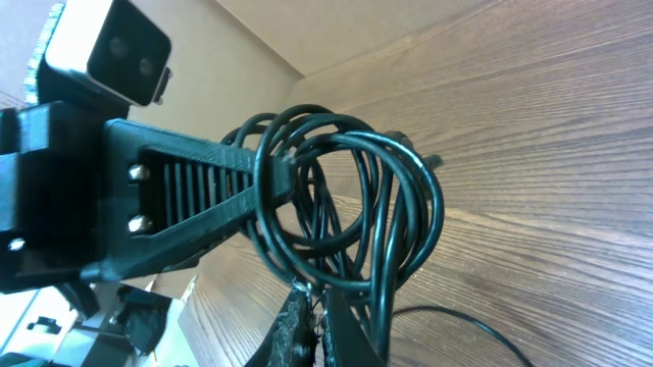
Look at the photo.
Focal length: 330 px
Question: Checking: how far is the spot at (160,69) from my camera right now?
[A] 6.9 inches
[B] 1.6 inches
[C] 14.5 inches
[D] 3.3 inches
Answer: [A] 6.9 inches

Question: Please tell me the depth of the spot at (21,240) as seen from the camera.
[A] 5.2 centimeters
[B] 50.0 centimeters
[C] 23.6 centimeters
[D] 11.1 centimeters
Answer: [D] 11.1 centimeters

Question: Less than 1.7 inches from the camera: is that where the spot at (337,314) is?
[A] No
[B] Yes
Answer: [A] No

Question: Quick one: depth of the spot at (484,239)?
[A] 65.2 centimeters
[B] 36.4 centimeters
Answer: [B] 36.4 centimeters

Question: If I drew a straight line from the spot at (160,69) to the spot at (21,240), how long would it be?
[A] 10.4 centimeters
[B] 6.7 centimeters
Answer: [A] 10.4 centimeters

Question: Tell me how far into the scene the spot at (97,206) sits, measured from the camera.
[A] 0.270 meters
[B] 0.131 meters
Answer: [B] 0.131 meters

